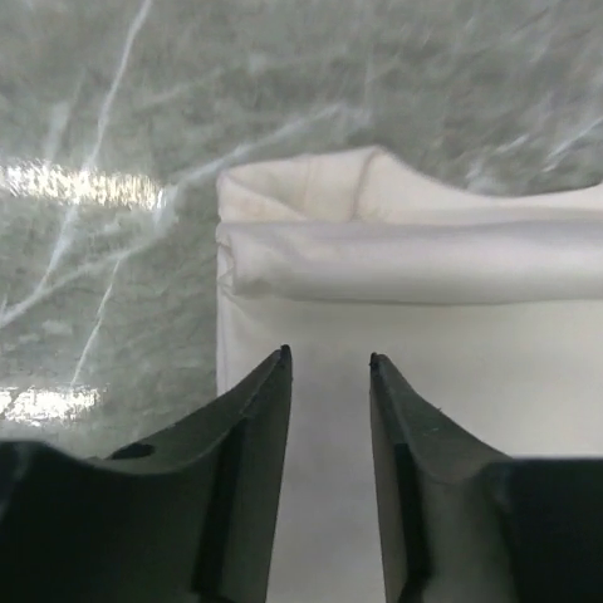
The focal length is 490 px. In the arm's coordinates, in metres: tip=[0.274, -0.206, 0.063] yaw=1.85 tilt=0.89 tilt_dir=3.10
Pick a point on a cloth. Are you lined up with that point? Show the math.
Cloth: pixel (557, 319)
Where the gripper would land if it went straight down: (291, 342)
Error right in the image ≈ 0.123 m
Error up in the image ≈ 0.007 m
Image right, in the arm's axes = (cos(yaw), sin(yaw)) = (cos(1.85), sin(1.85)) = (-0.276, 0.961)
Image up, in the arm's axes = (-sin(yaw), cos(yaw)) = (-0.961, -0.276)
Move = error right × image right + error up × image up = 0.123 × (-0.276, 0.961) + 0.007 × (-0.961, -0.276) = (-0.041, 0.116) m
Goal = tip + move = (0.274, -0.206) + (-0.041, 0.116) = (0.233, -0.090) m
Length of the move = √((-0.041)² + 0.116²) = 0.123 m
Lined up (within 0.02 m)? 0.123 ≥ 0.02, so no
